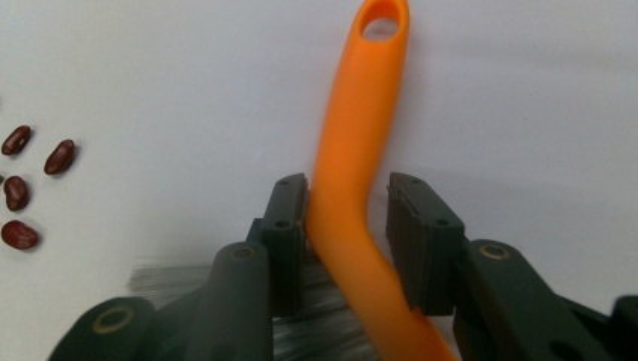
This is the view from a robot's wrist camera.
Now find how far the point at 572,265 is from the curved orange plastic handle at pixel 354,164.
2.9 inches
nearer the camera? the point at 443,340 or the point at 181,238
the point at 443,340
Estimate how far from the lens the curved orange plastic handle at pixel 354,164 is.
3.5 inches
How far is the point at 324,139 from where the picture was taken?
3.8 inches
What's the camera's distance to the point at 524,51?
5.0 inches
